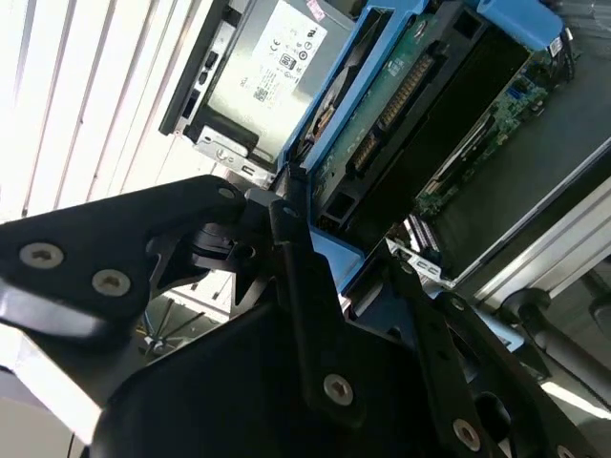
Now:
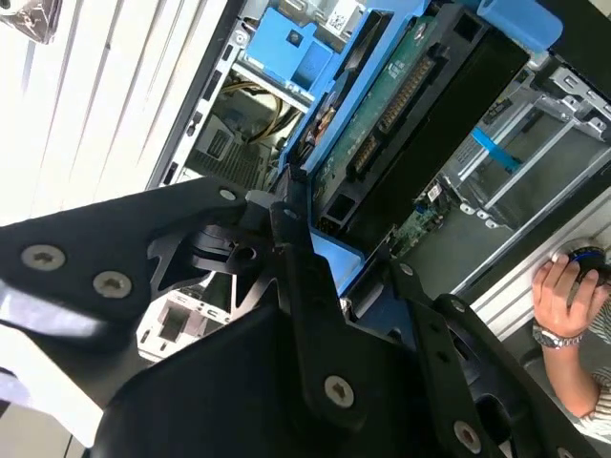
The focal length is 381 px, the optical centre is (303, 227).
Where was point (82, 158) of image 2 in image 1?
[114, 32]
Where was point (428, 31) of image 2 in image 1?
moved
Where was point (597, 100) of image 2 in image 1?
out of view
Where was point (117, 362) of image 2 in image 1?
on the gripper
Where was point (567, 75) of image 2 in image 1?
out of view
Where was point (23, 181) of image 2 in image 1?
[42, 64]
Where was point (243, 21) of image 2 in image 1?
out of view
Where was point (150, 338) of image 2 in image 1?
hidden
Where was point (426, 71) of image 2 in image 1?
moved
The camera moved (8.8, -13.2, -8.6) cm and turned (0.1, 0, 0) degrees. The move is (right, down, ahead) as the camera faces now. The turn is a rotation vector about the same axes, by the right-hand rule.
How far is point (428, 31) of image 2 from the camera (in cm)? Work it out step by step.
Match in image 1: it moved, so can't triangulate
Depth by eye ~ 11.1 cm
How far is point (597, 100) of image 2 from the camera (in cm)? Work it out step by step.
Match in image 1: out of view, so can't triangulate
Depth by eye ~ 30.5 cm
